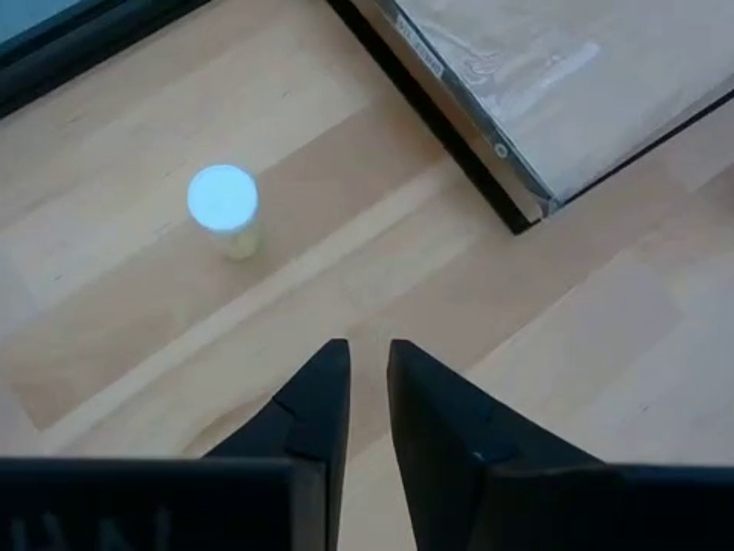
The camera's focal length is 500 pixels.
Operator: From where this photo was taken, how far away is the single white-capped bottle near column 225, row 205? Roughly is fine.
Robot: Maybe 18 cm.
Operator: How far back from the lens is the surface at column 11, row 152? Roughly is fine.
Robot: Approximately 24 cm.
Operator: The surface at column 198, row 446 and the surface at column 578, row 331: how much farther off is the second one? Roughly is fine.
Robot: About 4 cm.
